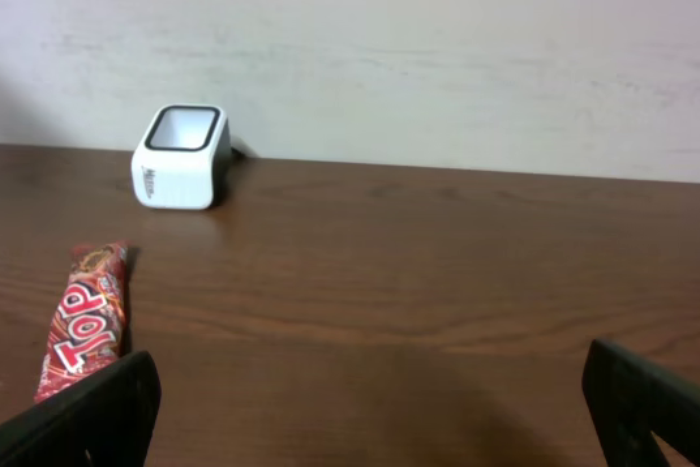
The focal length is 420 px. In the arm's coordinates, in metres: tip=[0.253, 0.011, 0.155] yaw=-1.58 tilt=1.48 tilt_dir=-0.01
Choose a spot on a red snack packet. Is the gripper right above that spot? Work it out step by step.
Red snack packet: at (89, 317)
Spot straight below the gripper: below the image
Error right in the image ~ -0.196 m
Error up in the image ~ 0.165 m
Image right, in the arm's axes = (cos(yaw), sin(yaw)) = (cos(-1.58), sin(-1.58)) = (-0.009, -1.000)
Image up, in the arm's axes = (-sin(yaw), cos(yaw)) = (1.000, -0.009)
Move = error right * image right + error up * image up = -0.196 * (-0.009, -1.000) + 0.165 * (1.000, -0.009) = (0.167, 0.195) m
New position = tip + move = (0.253, 0.011) + (0.167, 0.195) = (0.420, 0.206) m
Length of the move = sqrt(0.167**2 + 0.195**2) = 0.257 m
Lined up (within 0.02 m)? 0.257 >= 0.02, so no
